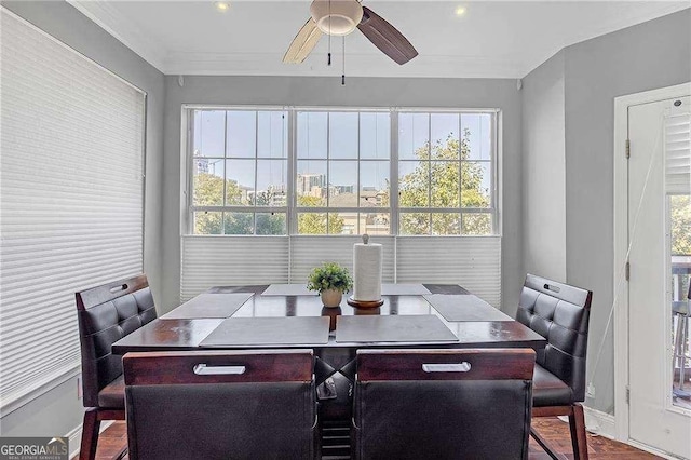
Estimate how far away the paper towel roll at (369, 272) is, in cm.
188.2
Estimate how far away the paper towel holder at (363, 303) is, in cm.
187.5
